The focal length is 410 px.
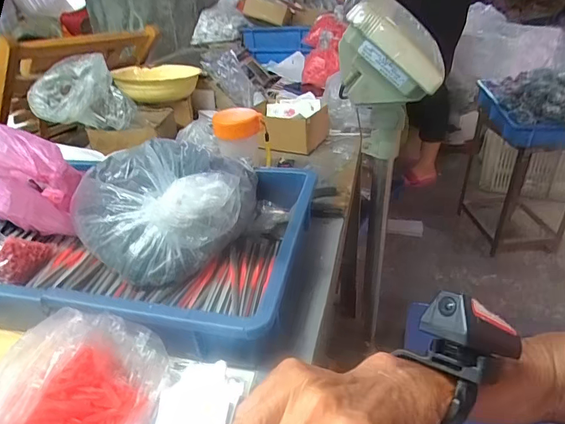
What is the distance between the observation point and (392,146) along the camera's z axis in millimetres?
720

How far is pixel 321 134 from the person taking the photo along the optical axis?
845 millimetres

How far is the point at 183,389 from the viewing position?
33.5cm

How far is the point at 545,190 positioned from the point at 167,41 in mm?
1597

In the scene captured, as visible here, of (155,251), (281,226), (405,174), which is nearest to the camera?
(155,251)

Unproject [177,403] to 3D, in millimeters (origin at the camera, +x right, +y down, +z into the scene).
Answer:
(-82, 149, 318)

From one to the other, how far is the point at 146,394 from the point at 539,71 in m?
1.277

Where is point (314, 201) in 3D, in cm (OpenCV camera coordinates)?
(5.0, -1.7, 64.9)

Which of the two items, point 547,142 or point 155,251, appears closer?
point 155,251

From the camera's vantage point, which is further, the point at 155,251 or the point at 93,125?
the point at 93,125

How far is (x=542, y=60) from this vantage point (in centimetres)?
156.7

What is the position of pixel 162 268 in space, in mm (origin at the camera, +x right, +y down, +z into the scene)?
(-115, 54, 394)

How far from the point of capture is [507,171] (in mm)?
1719

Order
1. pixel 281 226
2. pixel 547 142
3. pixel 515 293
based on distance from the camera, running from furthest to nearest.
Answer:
1. pixel 515 293
2. pixel 547 142
3. pixel 281 226

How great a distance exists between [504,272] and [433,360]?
135.6 centimetres

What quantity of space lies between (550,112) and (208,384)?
114.3cm

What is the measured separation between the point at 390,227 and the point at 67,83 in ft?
4.127

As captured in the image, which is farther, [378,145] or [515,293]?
[515,293]

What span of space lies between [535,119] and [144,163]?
1073mm

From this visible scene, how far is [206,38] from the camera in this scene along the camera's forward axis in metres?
1.495

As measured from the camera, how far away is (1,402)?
0.275 metres

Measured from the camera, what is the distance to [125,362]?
1.192 feet

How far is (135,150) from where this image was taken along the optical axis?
47.9 cm
